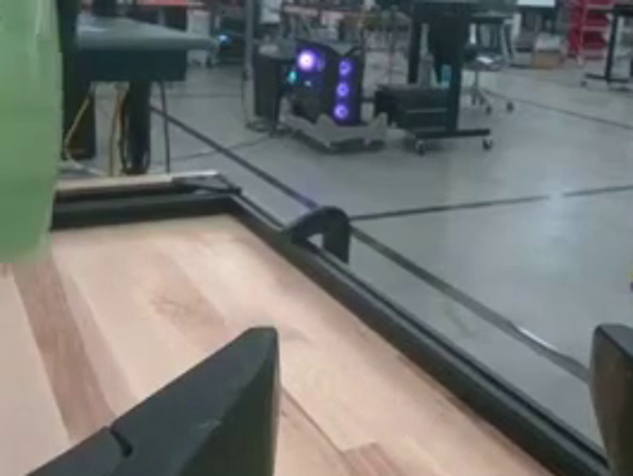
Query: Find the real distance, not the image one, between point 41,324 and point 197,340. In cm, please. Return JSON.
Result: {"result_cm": 11.3}
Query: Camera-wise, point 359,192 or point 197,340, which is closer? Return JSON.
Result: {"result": "point 197,340"}
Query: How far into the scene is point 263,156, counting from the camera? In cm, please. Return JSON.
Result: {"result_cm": 474.0}
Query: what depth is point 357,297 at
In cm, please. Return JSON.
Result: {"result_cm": 60.8}
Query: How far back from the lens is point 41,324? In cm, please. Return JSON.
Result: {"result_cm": 56.6}
